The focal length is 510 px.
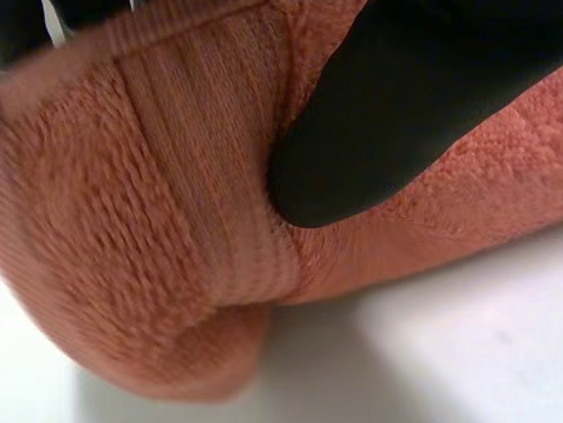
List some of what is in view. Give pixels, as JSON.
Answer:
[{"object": "hem", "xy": [8, 243]}]

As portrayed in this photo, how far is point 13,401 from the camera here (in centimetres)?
18.0

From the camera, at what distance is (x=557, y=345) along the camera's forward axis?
0.139m

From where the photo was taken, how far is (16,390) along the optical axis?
18.5cm

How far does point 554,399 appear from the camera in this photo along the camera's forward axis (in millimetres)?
126

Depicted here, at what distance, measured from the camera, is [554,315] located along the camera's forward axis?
0.147 metres

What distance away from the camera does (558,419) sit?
122 millimetres
